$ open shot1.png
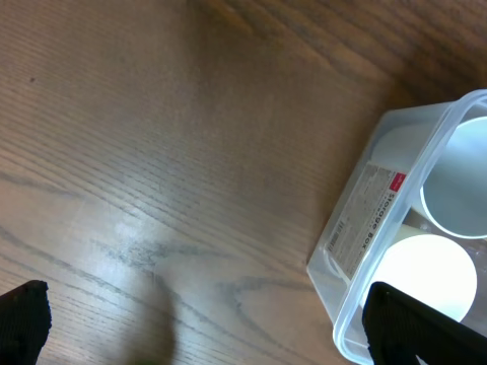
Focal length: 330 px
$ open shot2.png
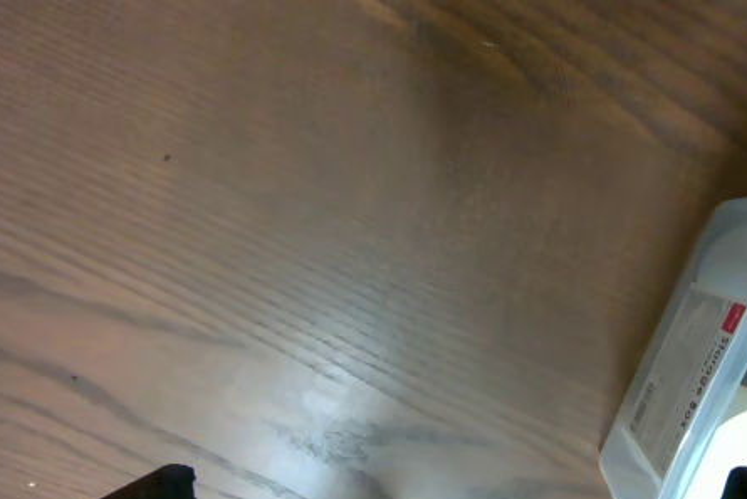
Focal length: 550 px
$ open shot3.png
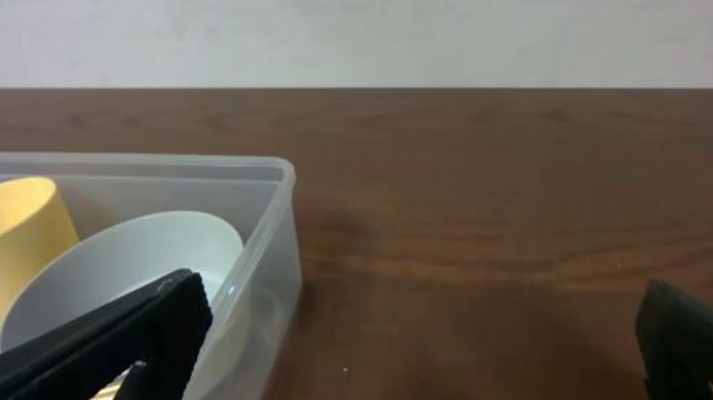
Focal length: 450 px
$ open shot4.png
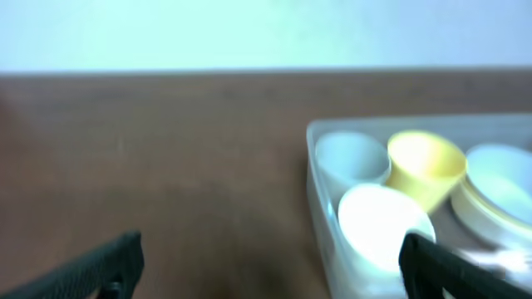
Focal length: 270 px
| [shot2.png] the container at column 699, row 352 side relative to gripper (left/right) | right |
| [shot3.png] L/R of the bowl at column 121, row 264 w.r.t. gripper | left |
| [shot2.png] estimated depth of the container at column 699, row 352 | 24.2 centimetres |
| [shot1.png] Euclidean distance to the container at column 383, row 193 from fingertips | 17.5 centimetres |
